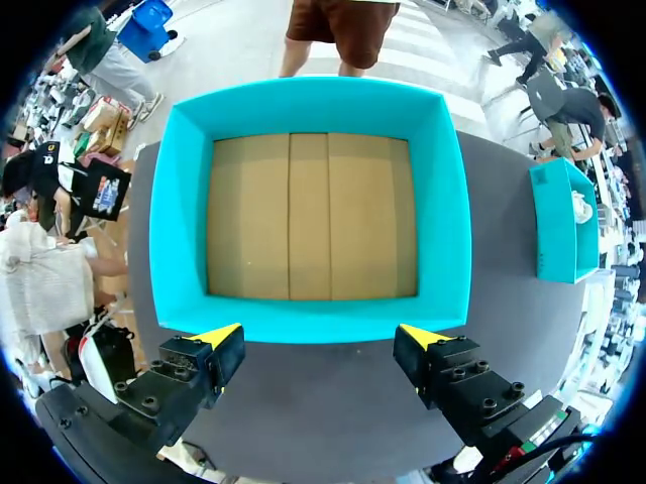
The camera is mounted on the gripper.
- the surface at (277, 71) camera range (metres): 1.071
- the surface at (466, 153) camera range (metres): 0.340
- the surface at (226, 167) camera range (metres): 0.327
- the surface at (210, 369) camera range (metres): 0.069
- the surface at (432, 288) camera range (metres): 0.281
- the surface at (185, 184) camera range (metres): 0.258
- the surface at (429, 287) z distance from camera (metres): 0.292
